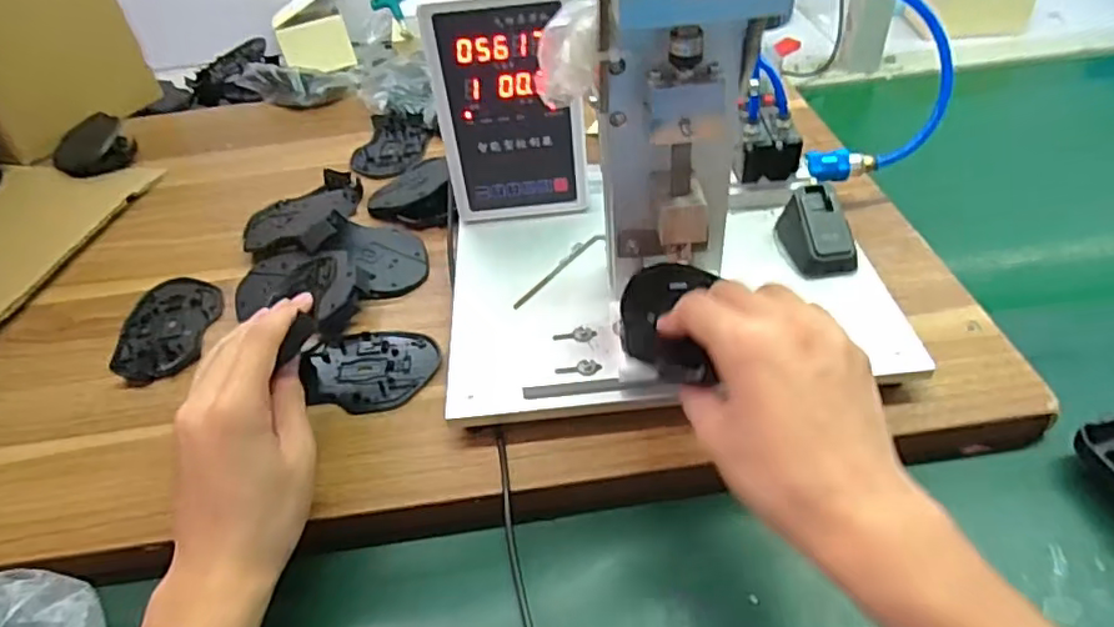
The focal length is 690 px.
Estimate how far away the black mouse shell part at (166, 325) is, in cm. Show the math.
Endpoints: (192, 277), (133, 386)
True size ≈ 9.6 cm
Size in the image = √((192 - 133)² + (386 - 277)²) = 124 px
Distance = focal length · true size / size in the image = 690 · 9.6 / 124 = 53.4 cm
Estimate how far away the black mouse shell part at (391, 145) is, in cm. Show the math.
Endpoints: (353, 152), (425, 152)
True size ≈ 7.6 cm
Size in the image = 425 - 353 = 72 px
Distance = focal length · true size / size in the image = 690 · 7.6 / 72 = 72.8 cm
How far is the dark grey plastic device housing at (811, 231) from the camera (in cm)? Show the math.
Endpoints: (816, 184), (816, 278)
True size ≈ 6.8 cm
Size in the image = 278 - 184 = 94 px
Distance = focal length · true size / size in the image = 690 · 6.8 / 94 = 49.9 cm
